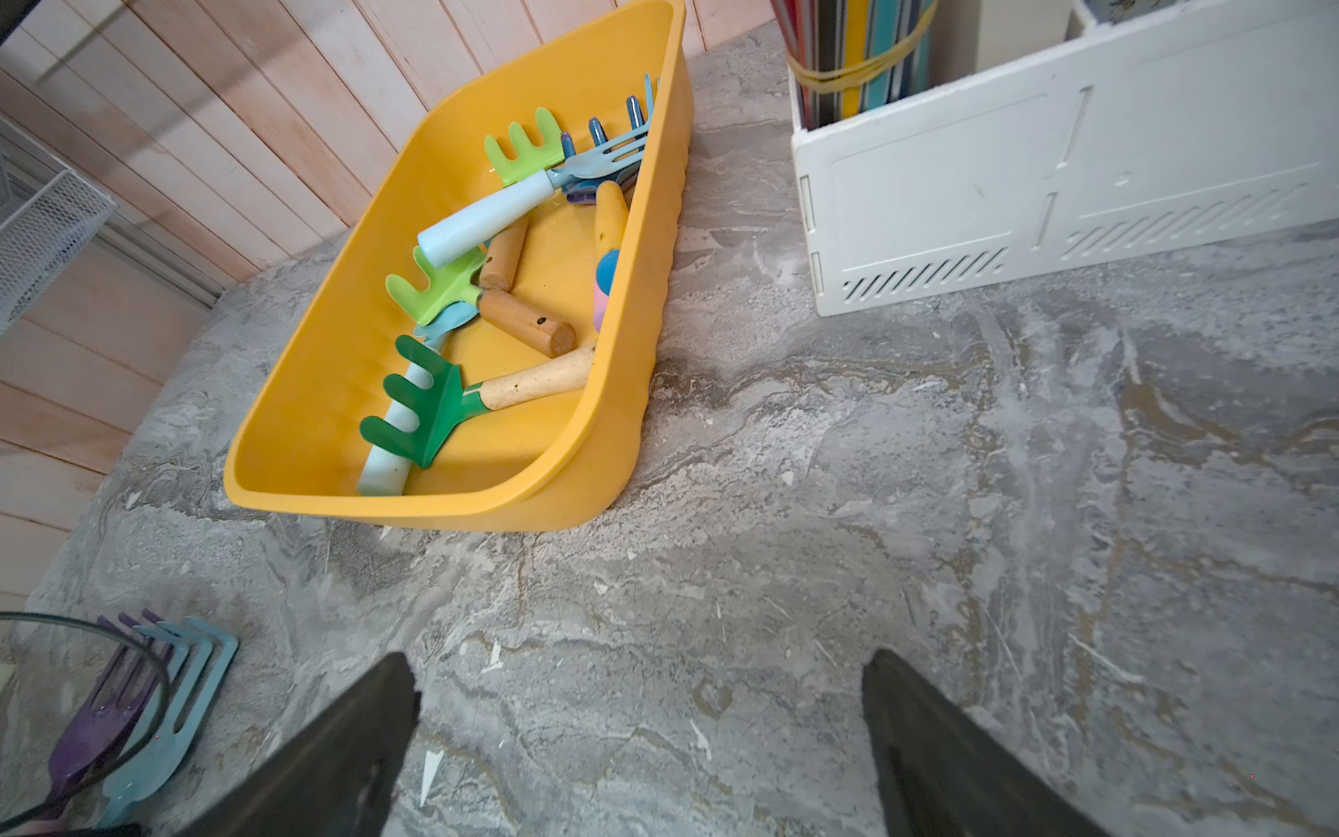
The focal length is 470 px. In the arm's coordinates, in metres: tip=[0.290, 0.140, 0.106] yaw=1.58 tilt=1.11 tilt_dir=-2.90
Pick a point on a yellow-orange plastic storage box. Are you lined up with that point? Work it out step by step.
Yellow-orange plastic storage box: pixel (579, 434)
Going straight down, the gripper lands at: (760, 713)
Gap right in the image: about -0.037 m
Gap up in the image: about 0.076 m
Image right, in the arm's axes = (cos(yaw), sin(yaw)) = (cos(1.58), sin(1.58)) = (-0.009, 1.000)
Image up, in the arm's axes = (-sin(yaw), cos(yaw)) = (-1.000, -0.009)
Move = gap right * image right + gap up * image up = -0.037 * (-0.009, 1.000) + 0.076 * (-1.000, -0.009) = (-0.076, -0.038) m
New position = tip + move = (0.290, 0.140) + (-0.076, -0.038) = (0.214, 0.102) m
Distance to move = sqrt((-0.076)^2 + (-0.038)^2) = 0.085 m
Lined up (within 0.02 m)? 0.085 >= 0.02, so no
